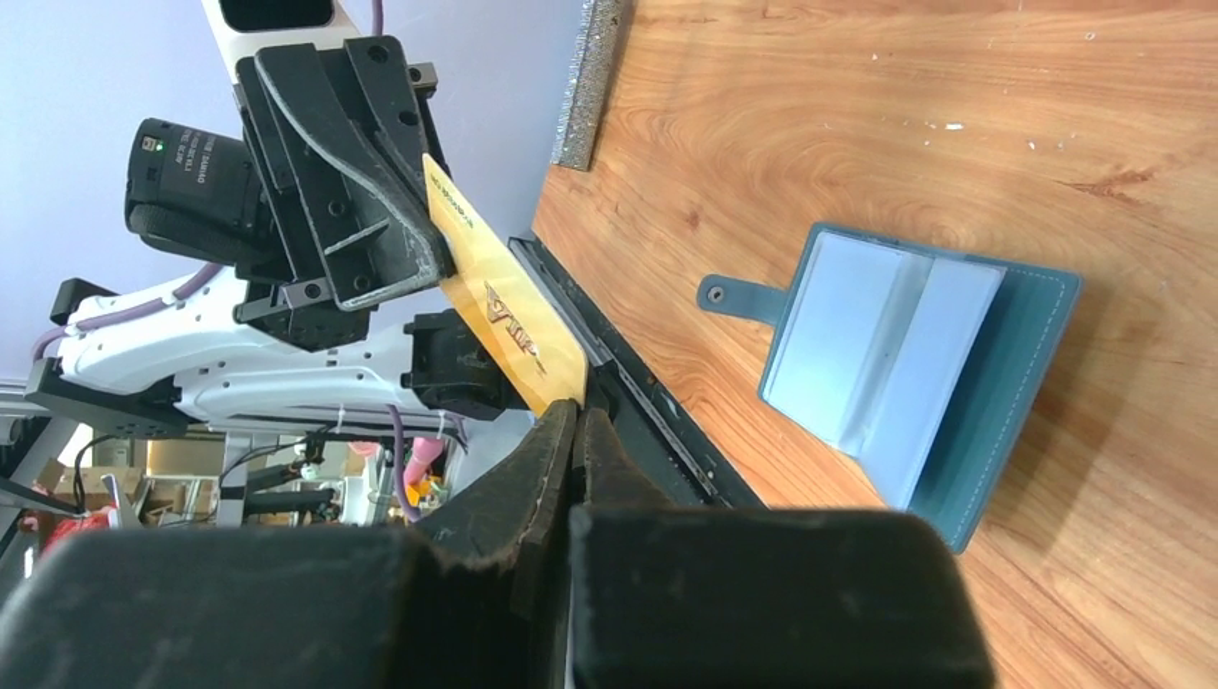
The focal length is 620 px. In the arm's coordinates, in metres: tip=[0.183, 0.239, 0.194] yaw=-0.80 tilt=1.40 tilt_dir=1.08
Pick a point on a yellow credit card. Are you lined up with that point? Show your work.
Yellow credit card: pixel (500, 305)
Going straight down, the gripper lands at: (954, 458)
Error right in the image ~ -0.017 m
Error up in the image ~ 0.032 m
Image right, in the arm's axes = (cos(yaw), sin(yaw)) = (cos(-0.80), sin(-0.80)) = (0.697, -0.717)
Image up, in the arm's axes = (-sin(yaw), cos(yaw)) = (0.717, 0.697)
Move = error right * image right + error up * image up = -0.017 * (0.697, -0.717) + 0.032 * (0.717, 0.697) = (0.011, 0.034) m
New position = tip + move = (0.183, 0.239) + (0.011, 0.034) = (0.194, 0.273) m
Distance to move = sqrt(0.011**2 + 0.034**2) = 0.036 m
Lined up (within 0.02 m)? 0.036 >= 0.02, so no
